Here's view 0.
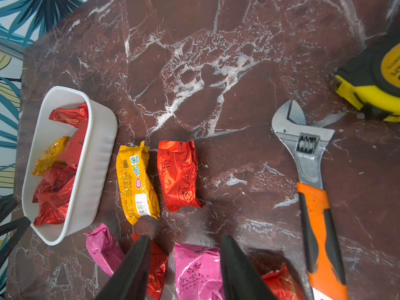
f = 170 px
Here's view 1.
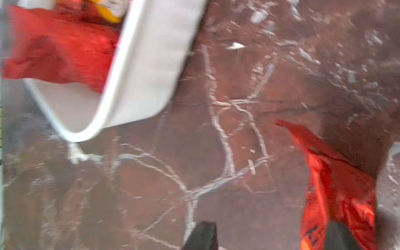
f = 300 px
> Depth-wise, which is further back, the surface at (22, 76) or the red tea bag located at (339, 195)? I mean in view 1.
The surface at (22, 76).
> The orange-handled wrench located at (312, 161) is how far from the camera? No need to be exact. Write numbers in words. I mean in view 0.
Seven inches.
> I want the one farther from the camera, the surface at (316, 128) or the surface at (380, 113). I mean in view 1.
The surface at (316, 128).
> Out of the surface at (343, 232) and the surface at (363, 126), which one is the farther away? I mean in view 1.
The surface at (363, 126).
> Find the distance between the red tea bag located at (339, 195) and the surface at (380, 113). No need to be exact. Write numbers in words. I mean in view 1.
Two inches.
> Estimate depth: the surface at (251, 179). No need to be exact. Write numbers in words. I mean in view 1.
Nine inches.
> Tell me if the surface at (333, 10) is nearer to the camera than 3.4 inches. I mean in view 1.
No.
